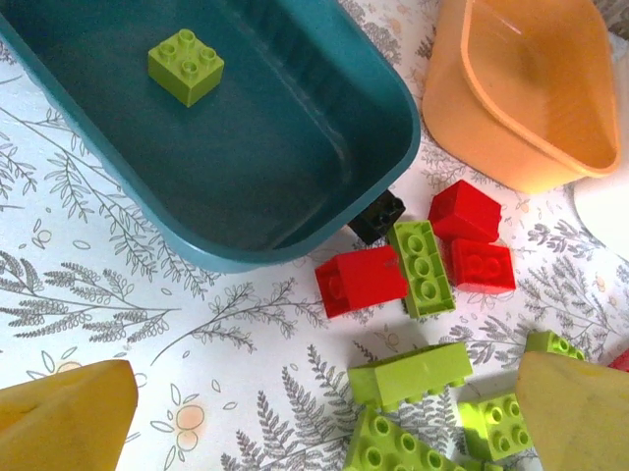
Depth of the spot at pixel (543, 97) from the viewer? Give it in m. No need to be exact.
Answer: 0.40 m
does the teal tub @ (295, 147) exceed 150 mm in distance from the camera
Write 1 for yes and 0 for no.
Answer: 1
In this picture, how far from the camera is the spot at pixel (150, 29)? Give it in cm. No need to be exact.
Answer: 25 cm
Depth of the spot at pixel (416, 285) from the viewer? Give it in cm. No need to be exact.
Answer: 25 cm
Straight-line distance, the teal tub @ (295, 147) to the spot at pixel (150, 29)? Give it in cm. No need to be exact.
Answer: 12 cm
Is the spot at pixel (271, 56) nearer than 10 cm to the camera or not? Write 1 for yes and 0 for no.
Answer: 0
